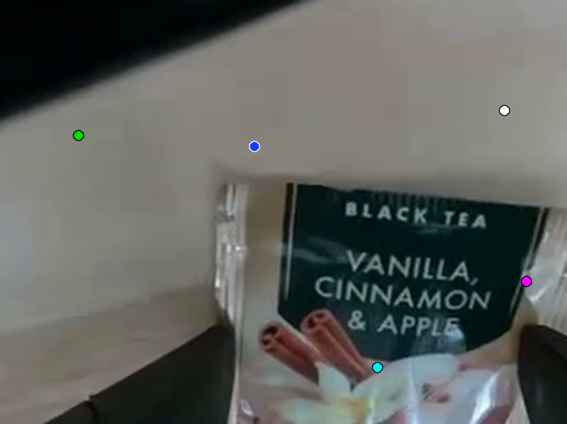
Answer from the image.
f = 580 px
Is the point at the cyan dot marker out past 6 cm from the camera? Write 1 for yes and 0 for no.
1
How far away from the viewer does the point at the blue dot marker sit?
It's about 8.9 cm away.
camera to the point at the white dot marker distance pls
8.7 cm.
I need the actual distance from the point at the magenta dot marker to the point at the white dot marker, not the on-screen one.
The distance is about 3.2 cm.
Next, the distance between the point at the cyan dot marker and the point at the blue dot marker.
Best guess: 4.7 cm.
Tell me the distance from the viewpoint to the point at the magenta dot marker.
Estimated at 10.0 cm.
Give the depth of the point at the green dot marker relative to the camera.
I'd estimate 8.8 cm.
